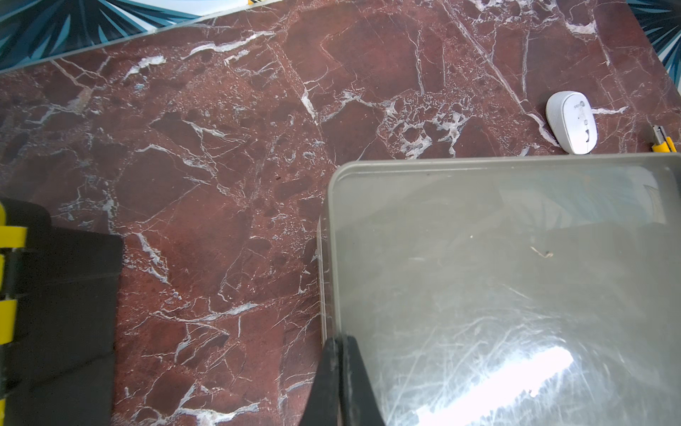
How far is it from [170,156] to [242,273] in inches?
6.62

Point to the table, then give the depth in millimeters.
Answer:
(220, 185), 307 millimeters

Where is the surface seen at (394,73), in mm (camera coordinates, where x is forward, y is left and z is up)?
(364, -83, 196)

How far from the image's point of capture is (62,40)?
0.308 m

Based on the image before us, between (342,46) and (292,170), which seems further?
(342,46)

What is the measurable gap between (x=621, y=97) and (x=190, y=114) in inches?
27.52

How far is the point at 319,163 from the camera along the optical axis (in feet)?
1.075

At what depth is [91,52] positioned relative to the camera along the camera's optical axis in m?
0.313

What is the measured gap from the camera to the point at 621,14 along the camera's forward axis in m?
0.446

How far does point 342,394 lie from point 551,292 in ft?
0.419

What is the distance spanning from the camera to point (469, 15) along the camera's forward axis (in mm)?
400

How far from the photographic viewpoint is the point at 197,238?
0.294 metres

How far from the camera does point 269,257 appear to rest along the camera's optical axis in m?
0.301

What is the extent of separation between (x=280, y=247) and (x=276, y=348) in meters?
0.112

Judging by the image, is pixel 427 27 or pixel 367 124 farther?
pixel 427 27

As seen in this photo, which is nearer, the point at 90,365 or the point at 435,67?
the point at 90,365

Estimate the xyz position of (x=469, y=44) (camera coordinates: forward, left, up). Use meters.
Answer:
(0.390, -0.212, 0.255)

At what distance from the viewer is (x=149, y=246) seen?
0.939 feet
